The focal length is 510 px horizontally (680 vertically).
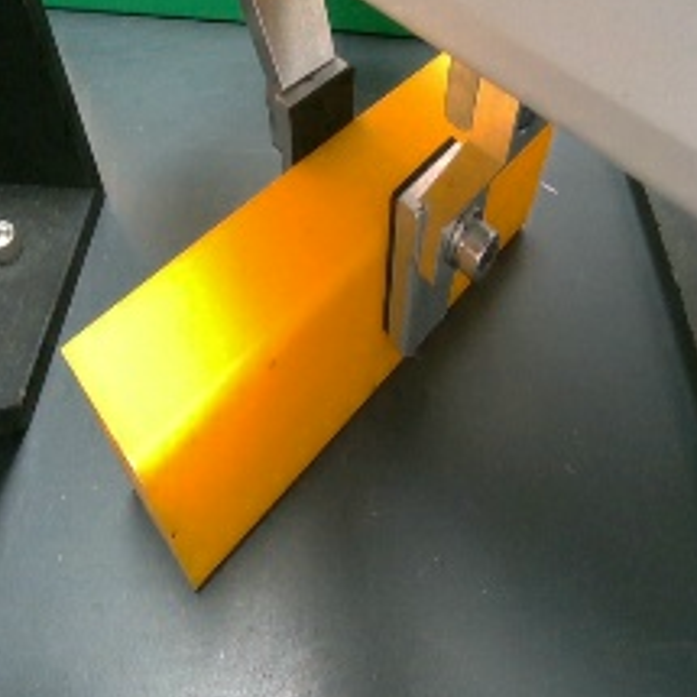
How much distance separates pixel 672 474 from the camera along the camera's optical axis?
0.148 meters

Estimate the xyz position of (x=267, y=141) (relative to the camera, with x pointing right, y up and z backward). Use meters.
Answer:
(-0.034, 0.065, -0.213)

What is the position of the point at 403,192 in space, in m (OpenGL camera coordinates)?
(0.014, 0.030, -0.133)

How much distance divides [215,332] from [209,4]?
0.599 feet

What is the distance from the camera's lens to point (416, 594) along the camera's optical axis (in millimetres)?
130

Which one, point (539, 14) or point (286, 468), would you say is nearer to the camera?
point (539, 14)

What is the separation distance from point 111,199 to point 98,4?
110 millimetres

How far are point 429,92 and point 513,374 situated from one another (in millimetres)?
75

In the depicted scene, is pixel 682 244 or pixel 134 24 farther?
pixel 134 24

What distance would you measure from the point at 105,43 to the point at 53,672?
21.6 centimetres

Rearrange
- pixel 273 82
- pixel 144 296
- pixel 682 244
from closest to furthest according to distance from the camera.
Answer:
pixel 144 296
pixel 273 82
pixel 682 244

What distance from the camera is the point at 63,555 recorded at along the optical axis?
13.2 centimetres

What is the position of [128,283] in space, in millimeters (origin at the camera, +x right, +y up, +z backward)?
(-77, 17, -175)

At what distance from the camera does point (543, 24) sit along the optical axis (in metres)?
0.063

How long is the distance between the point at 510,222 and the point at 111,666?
6.30 inches

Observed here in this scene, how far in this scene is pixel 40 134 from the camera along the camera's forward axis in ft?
0.564

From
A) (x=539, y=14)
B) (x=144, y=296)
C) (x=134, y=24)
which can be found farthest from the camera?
(x=134, y=24)

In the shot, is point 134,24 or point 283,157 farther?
point 134,24

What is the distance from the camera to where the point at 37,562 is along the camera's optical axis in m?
0.131

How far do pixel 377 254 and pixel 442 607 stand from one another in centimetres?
7.2

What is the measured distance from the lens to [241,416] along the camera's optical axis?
0.403ft

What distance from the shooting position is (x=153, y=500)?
0.112m

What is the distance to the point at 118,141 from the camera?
0.211 m
